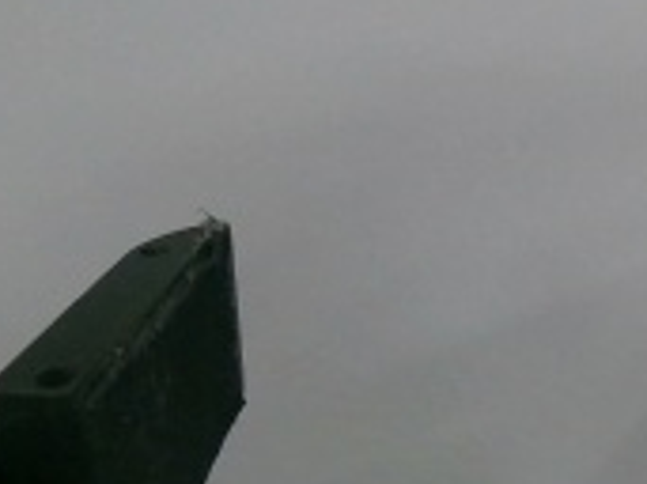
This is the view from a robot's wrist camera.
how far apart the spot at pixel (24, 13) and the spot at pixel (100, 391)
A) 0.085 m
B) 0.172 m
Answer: B
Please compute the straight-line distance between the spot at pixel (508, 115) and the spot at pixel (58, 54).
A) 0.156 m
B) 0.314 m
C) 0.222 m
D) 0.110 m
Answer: D
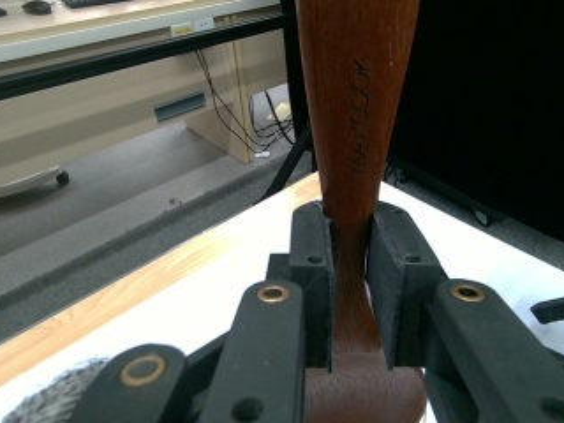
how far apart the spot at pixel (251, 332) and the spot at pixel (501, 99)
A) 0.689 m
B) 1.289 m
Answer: B
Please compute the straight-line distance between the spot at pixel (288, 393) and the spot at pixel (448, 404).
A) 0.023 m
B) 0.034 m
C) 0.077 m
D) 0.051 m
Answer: B
